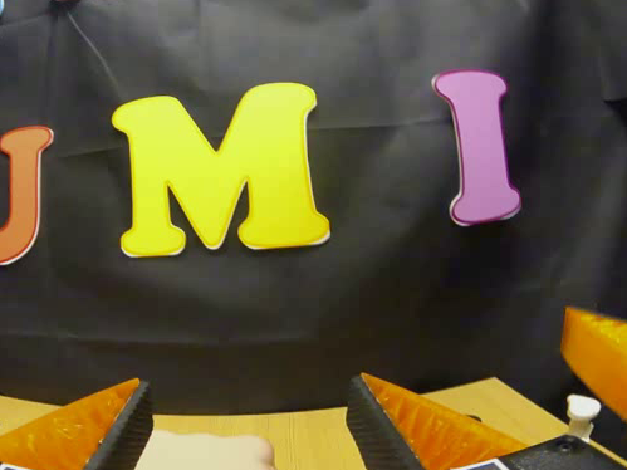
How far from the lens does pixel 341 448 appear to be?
51.7 cm

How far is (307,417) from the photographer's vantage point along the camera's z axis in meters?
0.615

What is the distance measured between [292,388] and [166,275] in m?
0.299

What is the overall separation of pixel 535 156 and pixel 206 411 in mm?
792

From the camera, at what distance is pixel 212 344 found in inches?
23.45

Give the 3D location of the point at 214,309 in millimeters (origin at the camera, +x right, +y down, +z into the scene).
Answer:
(-150, 133, 592)

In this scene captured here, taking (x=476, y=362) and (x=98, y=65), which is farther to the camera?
(x=476, y=362)

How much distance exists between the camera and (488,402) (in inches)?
23.34

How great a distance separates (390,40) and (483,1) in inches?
11.11

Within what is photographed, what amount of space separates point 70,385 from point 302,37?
0.814 m

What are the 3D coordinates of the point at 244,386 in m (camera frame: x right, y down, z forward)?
(-0.107, 0.290, 0.616)

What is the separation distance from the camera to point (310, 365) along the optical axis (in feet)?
2.046

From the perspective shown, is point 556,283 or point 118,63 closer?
point 118,63

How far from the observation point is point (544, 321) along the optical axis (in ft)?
2.210

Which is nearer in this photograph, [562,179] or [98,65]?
[98,65]

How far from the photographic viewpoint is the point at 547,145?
26.12 inches

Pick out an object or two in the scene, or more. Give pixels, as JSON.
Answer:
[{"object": "white pump bottle", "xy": [582, 411]}]

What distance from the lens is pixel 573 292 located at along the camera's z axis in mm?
671
